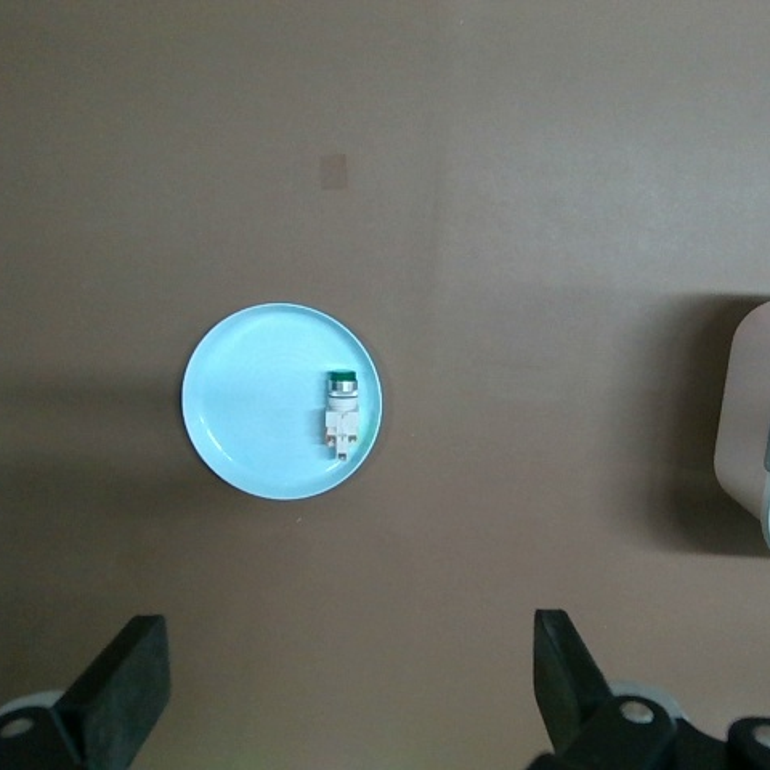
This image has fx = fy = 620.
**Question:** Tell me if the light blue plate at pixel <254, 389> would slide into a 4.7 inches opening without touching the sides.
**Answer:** no

